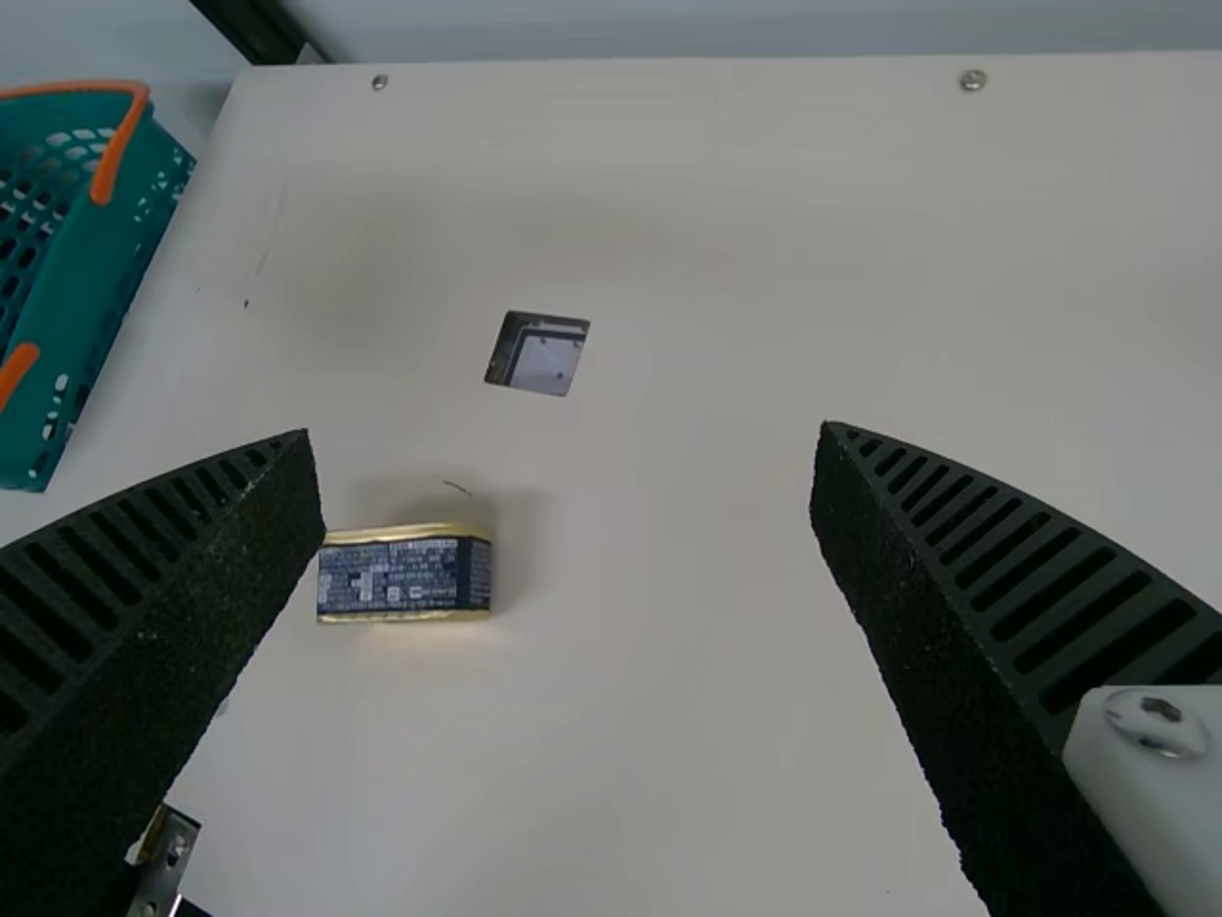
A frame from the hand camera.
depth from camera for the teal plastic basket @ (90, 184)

Approximately 58.7 cm.

